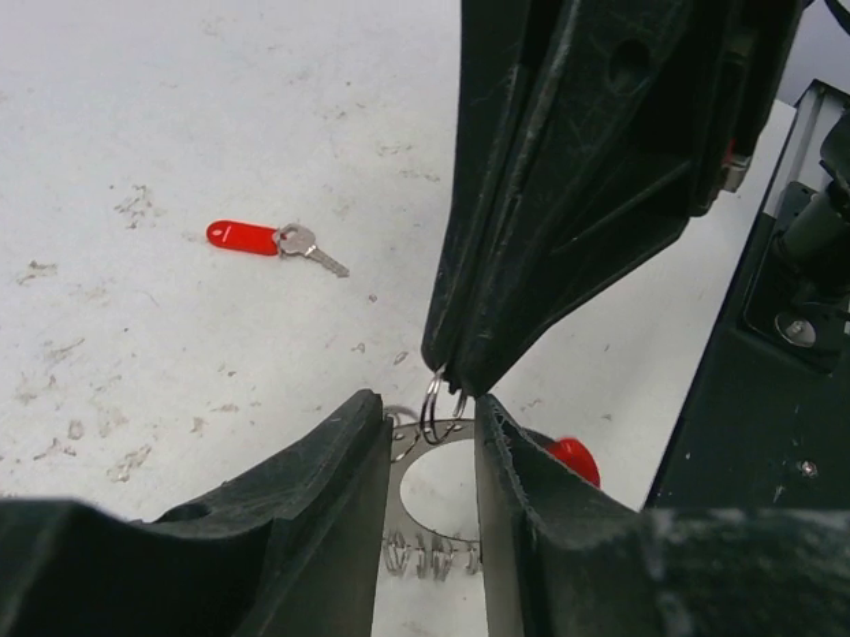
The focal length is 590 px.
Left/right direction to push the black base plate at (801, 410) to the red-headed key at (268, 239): left.
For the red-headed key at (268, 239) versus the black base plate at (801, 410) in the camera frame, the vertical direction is up.
